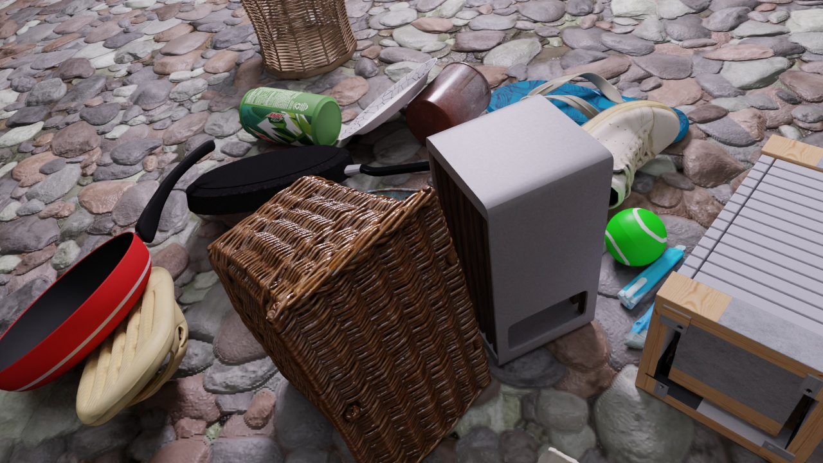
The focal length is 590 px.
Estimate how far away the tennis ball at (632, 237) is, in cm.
66.0
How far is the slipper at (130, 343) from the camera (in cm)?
64.9
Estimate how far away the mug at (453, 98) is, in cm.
88.5
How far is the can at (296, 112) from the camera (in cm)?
91.9
